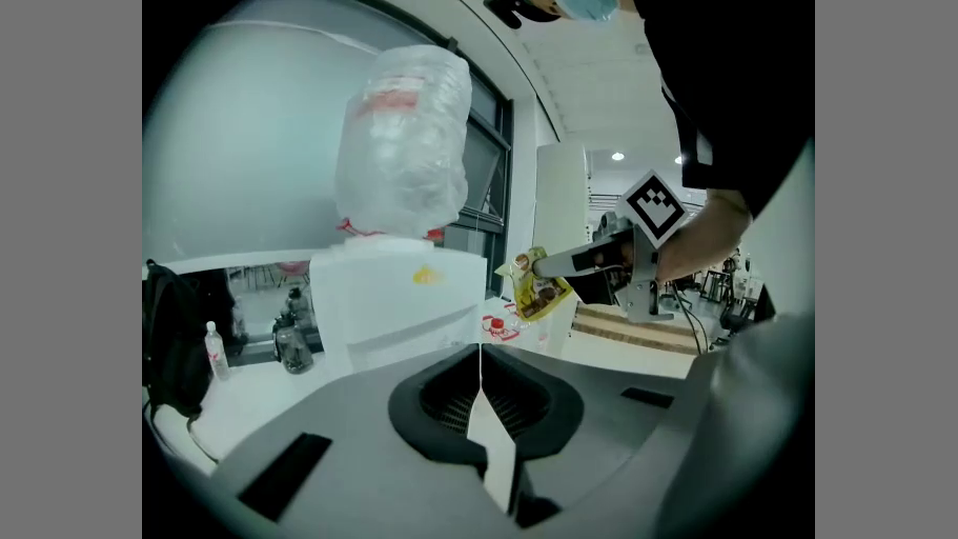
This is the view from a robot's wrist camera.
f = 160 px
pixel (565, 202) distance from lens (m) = 1.22
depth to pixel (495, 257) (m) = 1.64
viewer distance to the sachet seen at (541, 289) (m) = 0.19
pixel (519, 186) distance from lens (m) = 1.44
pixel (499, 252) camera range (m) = 1.60
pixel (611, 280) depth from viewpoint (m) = 0.16
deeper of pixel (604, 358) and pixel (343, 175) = pixel (604, 358)
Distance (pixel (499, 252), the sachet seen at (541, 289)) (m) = 1.42
